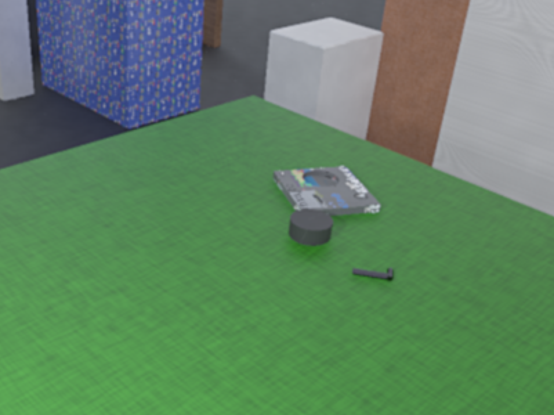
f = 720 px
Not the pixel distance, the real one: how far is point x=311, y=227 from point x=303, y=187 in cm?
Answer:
around 11.0 cm
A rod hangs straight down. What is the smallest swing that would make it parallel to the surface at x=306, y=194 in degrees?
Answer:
around 89 degrees
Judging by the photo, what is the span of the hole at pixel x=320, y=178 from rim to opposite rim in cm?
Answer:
around 4.5 cm
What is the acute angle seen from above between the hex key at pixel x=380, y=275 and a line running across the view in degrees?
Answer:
around 8 degrees
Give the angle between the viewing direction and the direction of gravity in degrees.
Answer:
around 62 degrees
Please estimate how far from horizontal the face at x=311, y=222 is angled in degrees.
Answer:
around 1 degree
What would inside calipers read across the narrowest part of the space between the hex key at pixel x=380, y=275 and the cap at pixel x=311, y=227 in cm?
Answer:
around 5.4 cm
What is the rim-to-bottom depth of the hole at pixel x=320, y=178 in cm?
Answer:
around 0.8 cm
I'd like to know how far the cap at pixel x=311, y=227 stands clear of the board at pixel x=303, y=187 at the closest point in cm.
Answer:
around 1.3 cm
